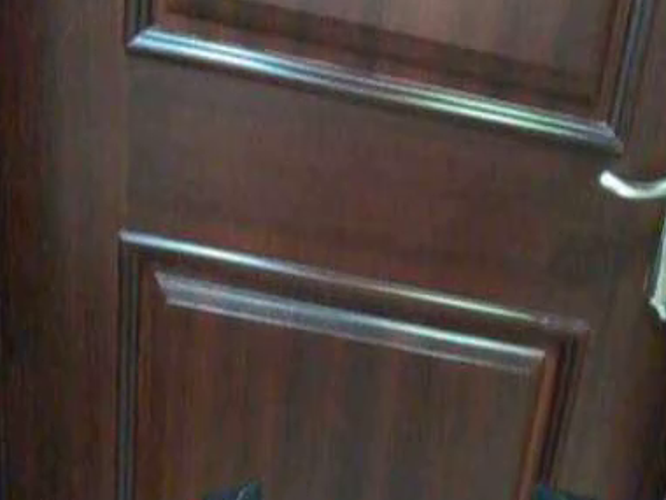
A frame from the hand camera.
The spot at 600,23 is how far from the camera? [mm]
Somewhere near 491 millimeters.

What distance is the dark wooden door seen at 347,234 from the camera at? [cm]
Somewhere near 54.1 centimeters.

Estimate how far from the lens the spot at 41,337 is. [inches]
Approximately 22.5 inches.

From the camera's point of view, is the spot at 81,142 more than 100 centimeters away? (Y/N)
N

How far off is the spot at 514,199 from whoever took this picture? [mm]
The camera is 525 millimeters from the spot at 514,199.

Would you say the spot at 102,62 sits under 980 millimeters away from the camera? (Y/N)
Y

